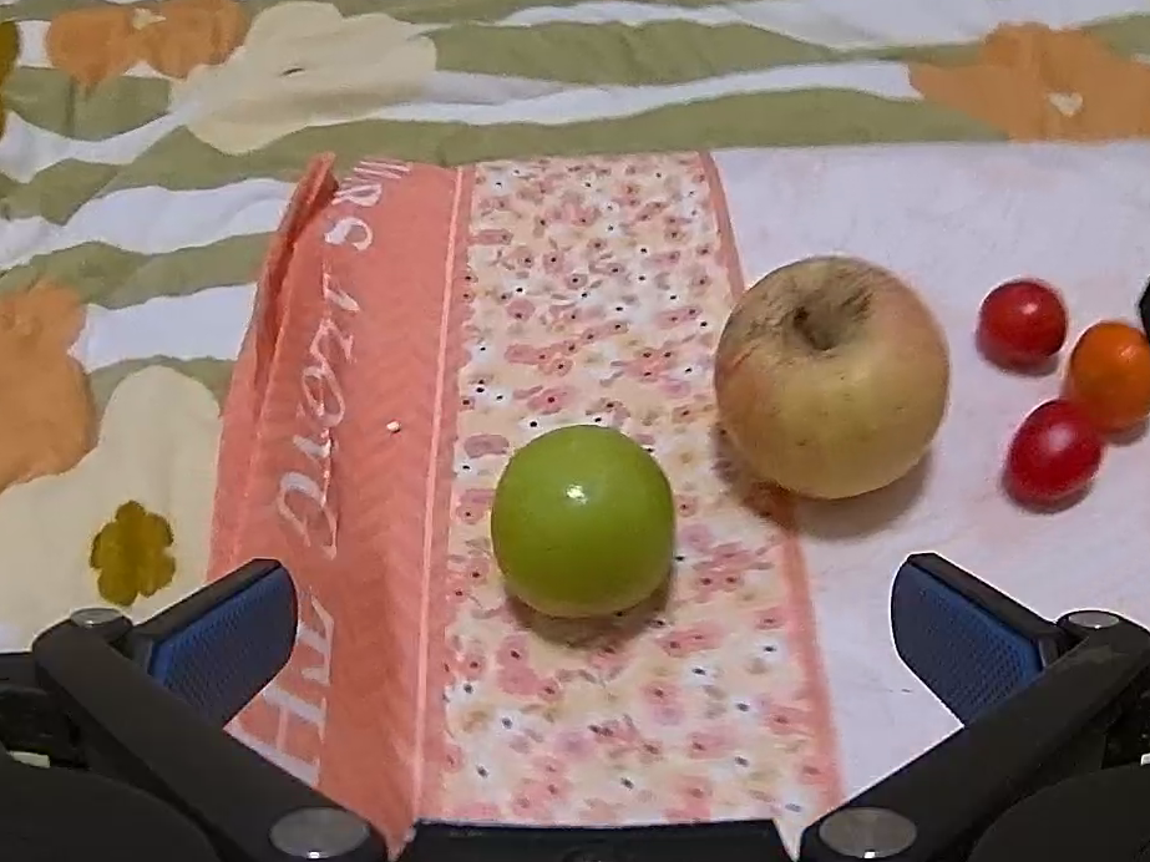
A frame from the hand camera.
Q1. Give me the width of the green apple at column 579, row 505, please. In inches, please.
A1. 1.9 in

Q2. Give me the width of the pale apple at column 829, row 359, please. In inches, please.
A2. 2.7 in

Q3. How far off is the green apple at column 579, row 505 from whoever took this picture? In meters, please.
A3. 0.240 m

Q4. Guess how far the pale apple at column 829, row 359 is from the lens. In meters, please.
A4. 0.253 m

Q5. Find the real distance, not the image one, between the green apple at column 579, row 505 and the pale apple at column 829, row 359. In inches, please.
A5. 3.1 in

